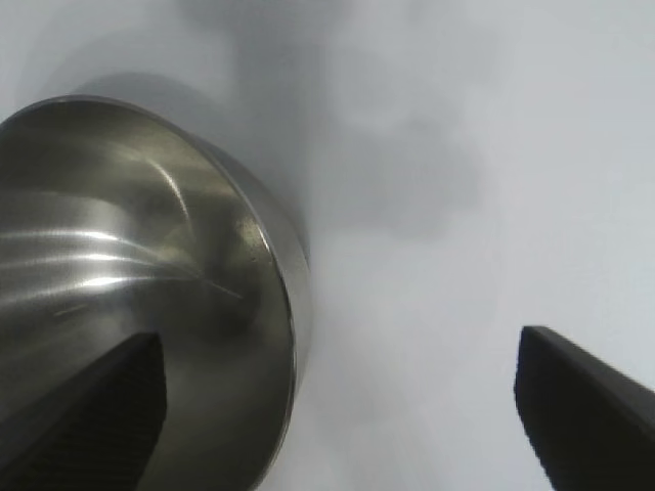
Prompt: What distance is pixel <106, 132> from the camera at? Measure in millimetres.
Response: about 279 mm

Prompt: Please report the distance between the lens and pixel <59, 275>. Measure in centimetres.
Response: about 31.6 cm

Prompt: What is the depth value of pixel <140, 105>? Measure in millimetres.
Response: about 345 mm

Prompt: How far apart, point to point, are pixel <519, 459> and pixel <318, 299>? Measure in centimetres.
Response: about 14.1 cm

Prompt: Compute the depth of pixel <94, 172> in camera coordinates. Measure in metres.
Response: about 0.306 m

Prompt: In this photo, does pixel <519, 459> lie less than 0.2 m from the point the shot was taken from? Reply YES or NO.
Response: NO

